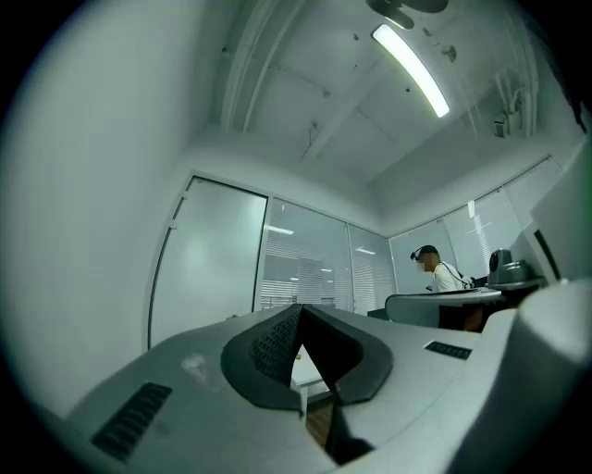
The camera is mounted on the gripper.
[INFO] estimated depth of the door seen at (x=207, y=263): 108.5 cm
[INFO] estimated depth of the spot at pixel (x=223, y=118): 143.9 cm
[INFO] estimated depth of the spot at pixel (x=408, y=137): 184.6 cm
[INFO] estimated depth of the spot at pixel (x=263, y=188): 157.6 cm
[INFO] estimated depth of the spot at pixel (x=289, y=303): 129.0 cm
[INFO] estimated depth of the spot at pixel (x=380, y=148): 218.0 cm
